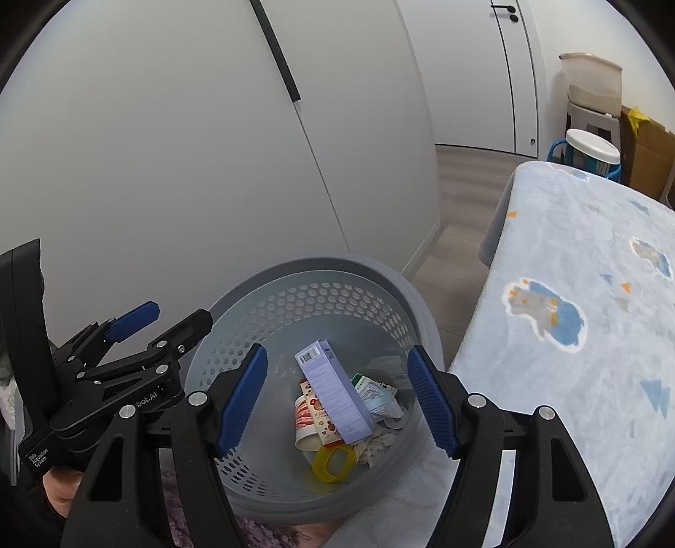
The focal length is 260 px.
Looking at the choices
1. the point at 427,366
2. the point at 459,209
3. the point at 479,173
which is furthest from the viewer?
the point at 479,173

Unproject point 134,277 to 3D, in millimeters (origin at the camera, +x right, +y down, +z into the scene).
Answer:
(-263, -6, 260)

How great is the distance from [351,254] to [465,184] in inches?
46.97

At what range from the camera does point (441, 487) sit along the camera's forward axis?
11.5 cm

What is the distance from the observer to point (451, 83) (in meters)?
1.160

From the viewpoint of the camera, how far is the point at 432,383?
8.4cm

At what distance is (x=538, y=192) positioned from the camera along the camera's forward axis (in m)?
0.275

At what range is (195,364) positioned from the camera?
253 millimetres

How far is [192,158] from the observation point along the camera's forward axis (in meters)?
0.272

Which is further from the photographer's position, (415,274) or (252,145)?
(415,274)

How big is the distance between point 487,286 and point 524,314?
4.5 cm

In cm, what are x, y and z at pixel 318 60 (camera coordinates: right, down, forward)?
(-3.5, -40.3, 34.2)

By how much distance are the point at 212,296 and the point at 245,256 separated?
0.083 metres

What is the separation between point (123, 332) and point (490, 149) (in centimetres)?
192.6

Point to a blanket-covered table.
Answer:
(591, 295)

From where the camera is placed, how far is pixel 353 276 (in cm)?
26.9

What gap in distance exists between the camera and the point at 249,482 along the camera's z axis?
182 mm

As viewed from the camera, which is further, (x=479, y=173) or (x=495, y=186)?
(x=479, y=173)
